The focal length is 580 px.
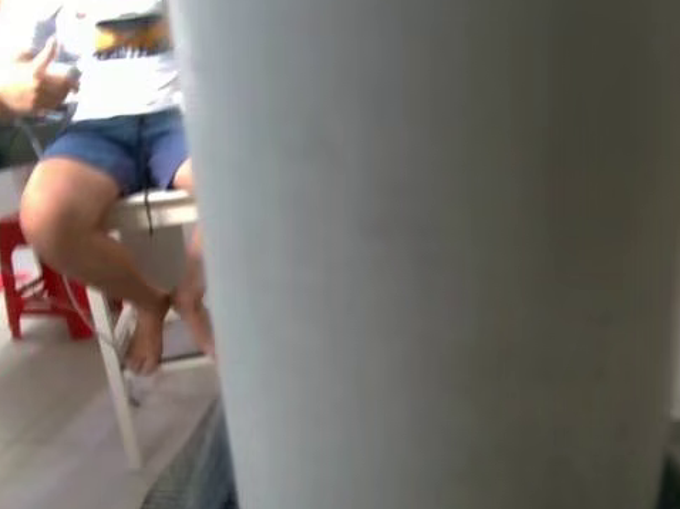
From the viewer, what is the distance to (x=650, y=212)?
48mm

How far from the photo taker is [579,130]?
0.04 metres

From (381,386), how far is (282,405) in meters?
0.01

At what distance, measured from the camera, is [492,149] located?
45mm

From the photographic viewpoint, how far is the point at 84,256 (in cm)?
102.4

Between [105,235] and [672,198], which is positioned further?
[105,235]

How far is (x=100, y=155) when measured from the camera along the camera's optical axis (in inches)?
41.45

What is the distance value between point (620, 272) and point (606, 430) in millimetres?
16

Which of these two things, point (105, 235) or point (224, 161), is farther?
point (105, 235)

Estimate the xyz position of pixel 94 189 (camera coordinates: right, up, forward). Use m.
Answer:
(-0.425, 0.111, 1.016)

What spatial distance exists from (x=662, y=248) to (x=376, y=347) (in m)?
0.03

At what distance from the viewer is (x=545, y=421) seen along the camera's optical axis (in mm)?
53

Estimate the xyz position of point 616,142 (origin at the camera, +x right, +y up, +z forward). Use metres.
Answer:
(0.022, 0.009, 0.046)

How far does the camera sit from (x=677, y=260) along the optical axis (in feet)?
0.17

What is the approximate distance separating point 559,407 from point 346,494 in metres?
0.02

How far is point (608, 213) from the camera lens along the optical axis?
0.05 metres

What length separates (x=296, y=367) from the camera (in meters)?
0.05

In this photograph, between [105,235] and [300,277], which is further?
[105,235]

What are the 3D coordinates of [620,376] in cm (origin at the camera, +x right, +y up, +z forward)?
(2.6, -1.1, 5.3)
